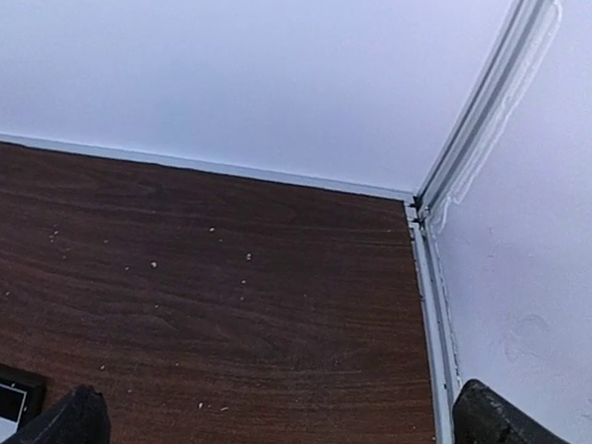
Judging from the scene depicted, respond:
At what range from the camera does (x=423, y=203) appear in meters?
0.61

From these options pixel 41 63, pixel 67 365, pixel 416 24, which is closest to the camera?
pixel 67 365

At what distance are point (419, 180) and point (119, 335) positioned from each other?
465 mm

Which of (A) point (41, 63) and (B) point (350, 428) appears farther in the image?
(A) point (41, 63)

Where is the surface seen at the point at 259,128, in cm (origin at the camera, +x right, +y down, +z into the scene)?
(-4.9, -12.4, 53.8)

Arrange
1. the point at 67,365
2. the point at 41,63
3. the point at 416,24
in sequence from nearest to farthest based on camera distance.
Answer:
the point at 67,365
the point at 416,24
the point at 41,63

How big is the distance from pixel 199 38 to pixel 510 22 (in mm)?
376

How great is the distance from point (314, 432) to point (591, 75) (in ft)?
1.46

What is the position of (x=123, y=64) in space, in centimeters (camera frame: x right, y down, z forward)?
(-21.7, -19.7, 46.0)

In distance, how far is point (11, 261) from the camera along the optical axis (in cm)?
41.0

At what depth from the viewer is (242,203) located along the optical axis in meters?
0.54

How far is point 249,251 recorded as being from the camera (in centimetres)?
49.5

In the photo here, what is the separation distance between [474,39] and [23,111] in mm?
636

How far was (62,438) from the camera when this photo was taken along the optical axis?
2.80 inches

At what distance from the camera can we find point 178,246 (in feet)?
1.57

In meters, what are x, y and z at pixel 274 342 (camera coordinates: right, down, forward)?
(-0.022, 0.130, 0.428)

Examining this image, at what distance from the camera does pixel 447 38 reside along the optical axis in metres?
0.43

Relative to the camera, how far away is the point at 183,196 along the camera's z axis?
0.53 metres

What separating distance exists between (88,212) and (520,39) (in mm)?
582

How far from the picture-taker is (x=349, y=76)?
478 millimetres

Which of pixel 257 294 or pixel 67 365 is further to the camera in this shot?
pixel 257 294

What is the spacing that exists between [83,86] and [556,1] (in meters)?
0.60

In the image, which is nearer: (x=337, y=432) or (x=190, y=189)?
(x=337, y=432)
